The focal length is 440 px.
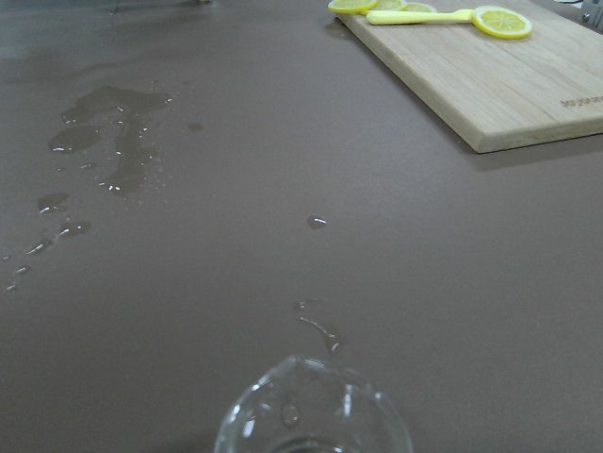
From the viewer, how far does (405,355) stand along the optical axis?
199 mm

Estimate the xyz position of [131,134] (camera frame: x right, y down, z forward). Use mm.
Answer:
(-134, -71, 341)

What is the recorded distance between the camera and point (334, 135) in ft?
1.116

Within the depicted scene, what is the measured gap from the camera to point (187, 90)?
1.307 ft

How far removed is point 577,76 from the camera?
380 mm

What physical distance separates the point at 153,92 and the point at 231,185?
164 mm

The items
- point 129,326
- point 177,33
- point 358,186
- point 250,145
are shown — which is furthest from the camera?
point 177,33

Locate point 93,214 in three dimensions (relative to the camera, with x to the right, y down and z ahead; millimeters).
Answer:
(-130, -6, 271)

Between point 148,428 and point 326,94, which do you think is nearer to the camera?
point 148,428

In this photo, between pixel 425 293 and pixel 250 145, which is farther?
pixel 250 145

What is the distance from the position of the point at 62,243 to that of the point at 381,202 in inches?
7.60

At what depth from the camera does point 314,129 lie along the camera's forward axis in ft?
1.136

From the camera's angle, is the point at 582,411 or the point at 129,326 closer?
the point at 582,411

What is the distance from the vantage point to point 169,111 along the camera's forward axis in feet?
1.208

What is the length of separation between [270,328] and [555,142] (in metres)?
0.267

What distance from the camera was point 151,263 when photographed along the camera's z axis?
24.1 cm

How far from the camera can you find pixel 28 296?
223mm

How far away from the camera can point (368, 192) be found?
28.7cm

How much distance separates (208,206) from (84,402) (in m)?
0.132

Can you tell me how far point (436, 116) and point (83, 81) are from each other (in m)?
0.326

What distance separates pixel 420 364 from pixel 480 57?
0.330m

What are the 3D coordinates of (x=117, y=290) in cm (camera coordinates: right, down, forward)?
(-9.6, 3.4, 22.7)

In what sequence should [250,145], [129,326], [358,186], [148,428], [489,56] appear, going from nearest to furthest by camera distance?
[148,428], [129,326], [358,186], [250,145], [489,56]
